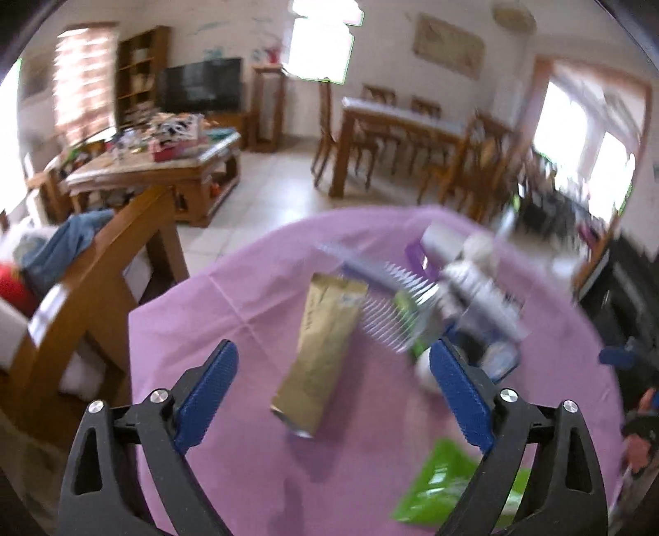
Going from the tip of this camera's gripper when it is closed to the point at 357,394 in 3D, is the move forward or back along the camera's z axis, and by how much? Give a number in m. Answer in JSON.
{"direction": "forward", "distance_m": 0.057}

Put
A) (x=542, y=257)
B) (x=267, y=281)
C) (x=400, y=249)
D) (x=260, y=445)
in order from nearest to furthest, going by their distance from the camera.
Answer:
(x=260, y=445) < (x=267, y=281) < (x=400, y=249) < (x=542, y=257)

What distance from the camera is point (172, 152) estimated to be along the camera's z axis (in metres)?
1.22

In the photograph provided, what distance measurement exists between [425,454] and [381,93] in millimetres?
3304

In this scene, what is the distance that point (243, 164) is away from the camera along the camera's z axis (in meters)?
2.38

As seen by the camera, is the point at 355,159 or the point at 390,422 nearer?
the point at 390,422

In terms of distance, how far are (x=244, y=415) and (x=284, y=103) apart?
340.1cm

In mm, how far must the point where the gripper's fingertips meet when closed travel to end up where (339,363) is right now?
59

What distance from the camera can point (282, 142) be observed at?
3028mm

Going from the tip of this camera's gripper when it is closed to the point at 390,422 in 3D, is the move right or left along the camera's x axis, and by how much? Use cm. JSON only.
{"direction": "right", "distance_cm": 4.7}

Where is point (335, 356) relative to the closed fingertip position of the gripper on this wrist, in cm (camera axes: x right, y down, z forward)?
(0.4, 2.5, 5.1)

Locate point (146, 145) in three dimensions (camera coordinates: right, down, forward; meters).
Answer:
(-1.377, -0.976, 1.349)

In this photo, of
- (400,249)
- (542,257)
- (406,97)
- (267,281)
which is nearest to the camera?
(267,281)

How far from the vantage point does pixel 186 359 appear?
7.49 inches

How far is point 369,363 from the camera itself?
207mm

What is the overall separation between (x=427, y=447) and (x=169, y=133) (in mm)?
2201

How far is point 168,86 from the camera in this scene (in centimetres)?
212.1

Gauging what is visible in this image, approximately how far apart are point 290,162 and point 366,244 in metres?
2.56

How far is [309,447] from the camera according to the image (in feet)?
0.50

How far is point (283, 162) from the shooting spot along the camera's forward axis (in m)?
2.52

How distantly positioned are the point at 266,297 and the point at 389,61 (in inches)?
133.98

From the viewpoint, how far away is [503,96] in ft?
6.66

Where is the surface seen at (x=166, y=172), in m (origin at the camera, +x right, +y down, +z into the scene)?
(-0.973, -0.612, 1.187)

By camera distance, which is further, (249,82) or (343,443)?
(249,82)

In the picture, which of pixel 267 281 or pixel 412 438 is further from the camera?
pixel 267 281

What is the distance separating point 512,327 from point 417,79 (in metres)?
3.43

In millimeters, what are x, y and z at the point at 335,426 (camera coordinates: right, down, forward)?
(3, 113, 166)
